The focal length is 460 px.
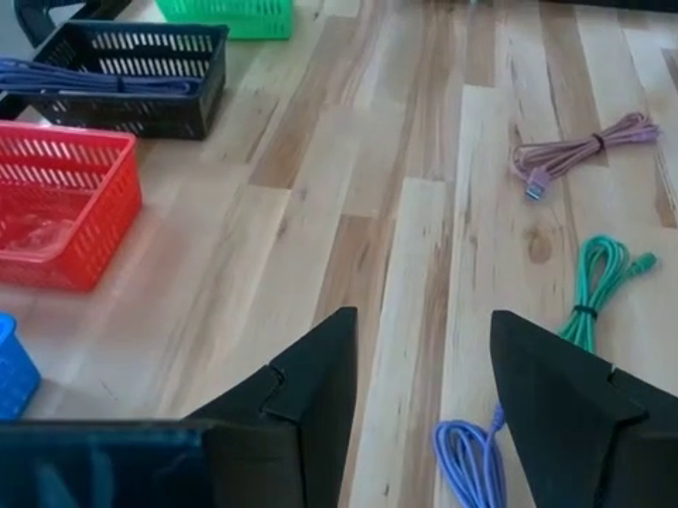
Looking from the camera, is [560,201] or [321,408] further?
[560,201]

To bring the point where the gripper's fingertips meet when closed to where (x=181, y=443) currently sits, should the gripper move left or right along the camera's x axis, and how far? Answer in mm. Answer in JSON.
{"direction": "left", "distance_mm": 33}

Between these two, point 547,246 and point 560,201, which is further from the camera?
point 560,201

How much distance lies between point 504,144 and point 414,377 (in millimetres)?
240

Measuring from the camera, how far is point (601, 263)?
31.8 centimetres

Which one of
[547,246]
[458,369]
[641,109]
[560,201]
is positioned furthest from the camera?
[641,109]

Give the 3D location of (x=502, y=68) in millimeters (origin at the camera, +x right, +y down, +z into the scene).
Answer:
(176, -200, 478)

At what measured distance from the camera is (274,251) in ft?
1.125

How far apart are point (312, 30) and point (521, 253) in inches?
14.49

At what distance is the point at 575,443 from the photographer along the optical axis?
64 mm

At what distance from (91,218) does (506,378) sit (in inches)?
11.57

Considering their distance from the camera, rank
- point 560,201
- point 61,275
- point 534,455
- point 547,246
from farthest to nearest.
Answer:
point 560,201, point 547,246, point 61,275, point 534,455

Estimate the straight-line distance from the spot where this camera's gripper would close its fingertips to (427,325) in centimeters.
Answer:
19.7

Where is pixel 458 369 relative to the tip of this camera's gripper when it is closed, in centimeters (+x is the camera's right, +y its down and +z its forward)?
(5.4, 5.2, 17.2)

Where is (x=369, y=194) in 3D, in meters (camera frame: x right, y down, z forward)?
(0.026, -0.049, 0.374)

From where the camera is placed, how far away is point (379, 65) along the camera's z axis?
0.486 m

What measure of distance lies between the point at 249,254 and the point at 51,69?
0.731ft

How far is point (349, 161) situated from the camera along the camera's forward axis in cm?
39.8

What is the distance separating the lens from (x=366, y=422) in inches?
10.40

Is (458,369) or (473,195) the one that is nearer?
(458,369)

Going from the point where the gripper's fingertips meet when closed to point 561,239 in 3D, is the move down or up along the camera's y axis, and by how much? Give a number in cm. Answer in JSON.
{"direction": "up", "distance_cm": 3.2}

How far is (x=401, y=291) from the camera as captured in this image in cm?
31.6

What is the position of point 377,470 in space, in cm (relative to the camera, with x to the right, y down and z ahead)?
(2.2, 11.9, 24.8)

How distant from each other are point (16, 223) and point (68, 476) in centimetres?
40.5

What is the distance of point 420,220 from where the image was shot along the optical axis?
1.161 feet

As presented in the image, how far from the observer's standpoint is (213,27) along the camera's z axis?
434 millimetres

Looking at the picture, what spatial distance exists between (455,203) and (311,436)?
32.1cm
